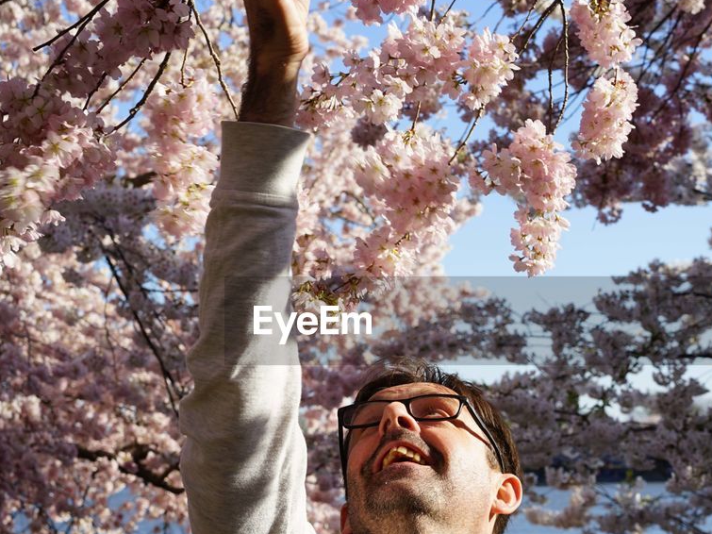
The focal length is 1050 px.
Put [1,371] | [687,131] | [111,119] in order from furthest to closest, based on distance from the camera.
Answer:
[1,371], [687,131], [111,119]

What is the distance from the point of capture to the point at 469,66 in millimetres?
2148

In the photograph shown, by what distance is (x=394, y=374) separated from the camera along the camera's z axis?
6.10 feet

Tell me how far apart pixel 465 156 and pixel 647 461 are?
536 centimetres

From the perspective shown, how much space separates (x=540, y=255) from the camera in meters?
2.19

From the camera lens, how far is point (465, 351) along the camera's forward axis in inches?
305

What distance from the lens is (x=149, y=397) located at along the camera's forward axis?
7.87 m

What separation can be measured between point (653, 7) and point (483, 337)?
3557 mm

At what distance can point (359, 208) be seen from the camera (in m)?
9.69

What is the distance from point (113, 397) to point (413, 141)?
20.5 feet

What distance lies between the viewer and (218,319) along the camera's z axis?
123 centimetres

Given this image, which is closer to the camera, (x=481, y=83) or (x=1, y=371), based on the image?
(x=481, y=83)

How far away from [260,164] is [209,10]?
25.0 ft

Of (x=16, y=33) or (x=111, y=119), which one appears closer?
(x=111, y=119)

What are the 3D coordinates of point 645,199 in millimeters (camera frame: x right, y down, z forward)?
(1751, -408, 6289)

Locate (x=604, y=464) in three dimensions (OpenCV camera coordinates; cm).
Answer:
(199, 159, 827)

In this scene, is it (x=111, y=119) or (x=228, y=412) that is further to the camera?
(x=111, y=119)

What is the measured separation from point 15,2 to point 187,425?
21.7ft

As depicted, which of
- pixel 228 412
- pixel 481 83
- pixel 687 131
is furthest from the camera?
pixel 687 131

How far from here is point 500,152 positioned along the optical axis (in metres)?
2.26

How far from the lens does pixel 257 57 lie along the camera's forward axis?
132 centimetres

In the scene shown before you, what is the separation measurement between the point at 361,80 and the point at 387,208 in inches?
10.2

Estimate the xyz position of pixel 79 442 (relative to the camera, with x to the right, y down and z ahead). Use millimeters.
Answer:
(-2085, 1331, 7964)
